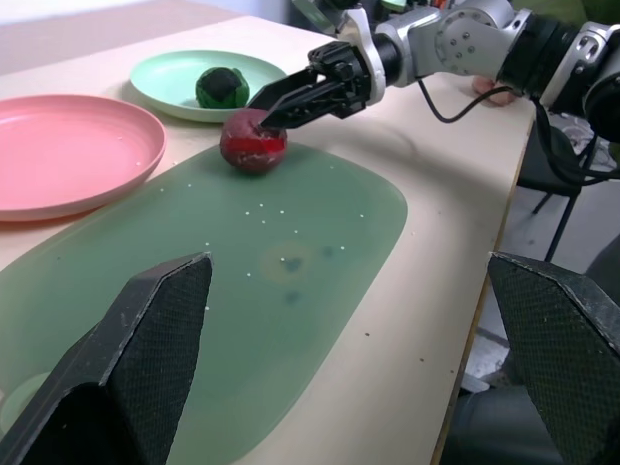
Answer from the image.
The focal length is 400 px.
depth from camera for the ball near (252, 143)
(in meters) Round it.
0.33

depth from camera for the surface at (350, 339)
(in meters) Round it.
0.24

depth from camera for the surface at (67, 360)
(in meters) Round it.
0.06

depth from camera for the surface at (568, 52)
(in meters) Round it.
0.30

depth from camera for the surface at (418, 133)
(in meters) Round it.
0.48

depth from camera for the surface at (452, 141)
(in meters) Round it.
0.48

